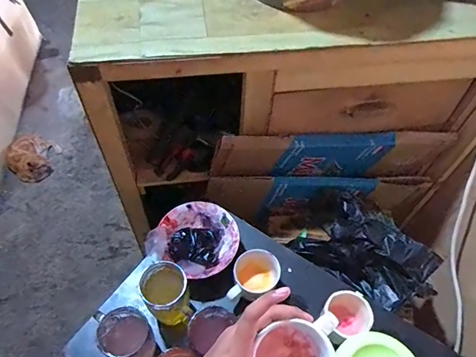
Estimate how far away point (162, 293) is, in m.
0.618
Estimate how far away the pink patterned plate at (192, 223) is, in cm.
74.1
